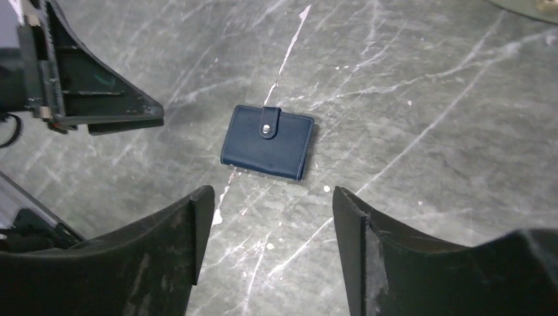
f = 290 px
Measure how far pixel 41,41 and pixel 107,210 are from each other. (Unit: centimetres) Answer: roughly 26.3 centimetres
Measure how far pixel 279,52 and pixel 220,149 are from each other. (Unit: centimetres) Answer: roughly 14.8 centimetres
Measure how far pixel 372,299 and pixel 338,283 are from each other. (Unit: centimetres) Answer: roughly 25.0 centimetres
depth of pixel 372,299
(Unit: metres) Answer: 0.077 metres from the camera.
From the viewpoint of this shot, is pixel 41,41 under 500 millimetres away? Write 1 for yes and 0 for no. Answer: 1
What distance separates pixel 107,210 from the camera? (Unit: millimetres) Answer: The camera is 424 millimetres from pixel 107,210.
